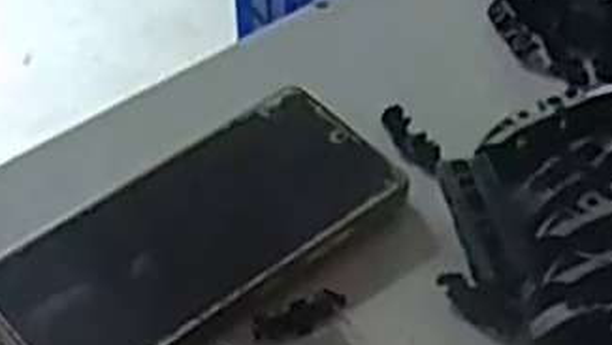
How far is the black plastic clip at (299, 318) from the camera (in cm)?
43.5
